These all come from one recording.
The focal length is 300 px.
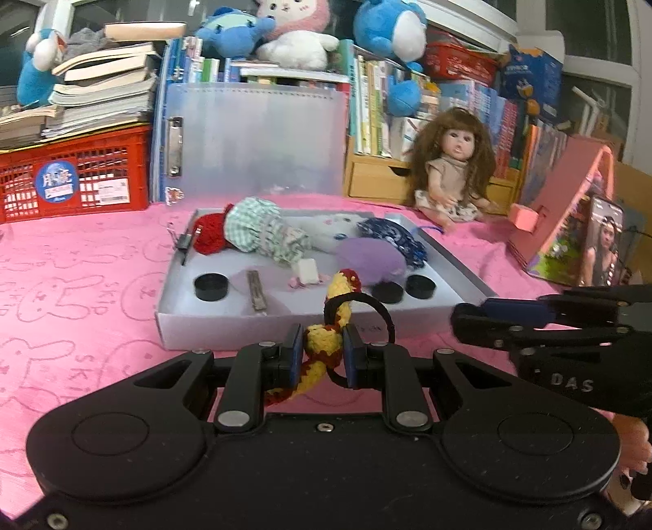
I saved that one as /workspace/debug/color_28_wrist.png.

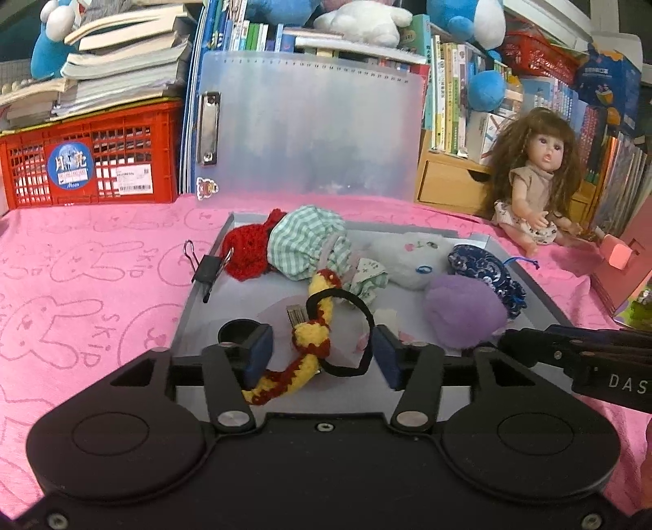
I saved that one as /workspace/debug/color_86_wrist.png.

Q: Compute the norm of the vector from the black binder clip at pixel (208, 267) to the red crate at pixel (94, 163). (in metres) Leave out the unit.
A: 0.320
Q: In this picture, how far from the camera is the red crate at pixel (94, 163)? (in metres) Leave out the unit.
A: 0.333
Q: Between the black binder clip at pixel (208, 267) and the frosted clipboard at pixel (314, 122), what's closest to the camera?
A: black binder clip
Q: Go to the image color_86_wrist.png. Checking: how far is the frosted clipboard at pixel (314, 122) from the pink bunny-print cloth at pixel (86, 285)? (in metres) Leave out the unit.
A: 0.338
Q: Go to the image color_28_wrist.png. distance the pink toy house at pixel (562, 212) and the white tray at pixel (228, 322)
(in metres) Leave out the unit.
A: 0.450
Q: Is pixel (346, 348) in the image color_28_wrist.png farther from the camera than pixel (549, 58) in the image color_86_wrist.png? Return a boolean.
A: false
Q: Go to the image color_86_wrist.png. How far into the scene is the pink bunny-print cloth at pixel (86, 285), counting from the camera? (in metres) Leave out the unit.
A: 0.209
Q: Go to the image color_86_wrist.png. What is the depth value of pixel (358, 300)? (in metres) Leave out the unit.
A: 0.184
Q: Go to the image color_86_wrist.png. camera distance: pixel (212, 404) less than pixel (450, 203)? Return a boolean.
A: true
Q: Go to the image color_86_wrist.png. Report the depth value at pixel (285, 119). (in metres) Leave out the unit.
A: 0.376
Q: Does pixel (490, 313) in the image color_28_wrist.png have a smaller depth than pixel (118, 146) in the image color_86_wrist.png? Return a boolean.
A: true
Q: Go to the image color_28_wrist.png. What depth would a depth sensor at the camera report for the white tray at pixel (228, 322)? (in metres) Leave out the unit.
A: 0.195
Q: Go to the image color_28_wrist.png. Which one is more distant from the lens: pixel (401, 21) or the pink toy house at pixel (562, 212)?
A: pixel (401, 21)
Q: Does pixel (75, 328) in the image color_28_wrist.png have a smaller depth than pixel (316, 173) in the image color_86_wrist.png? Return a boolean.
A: true
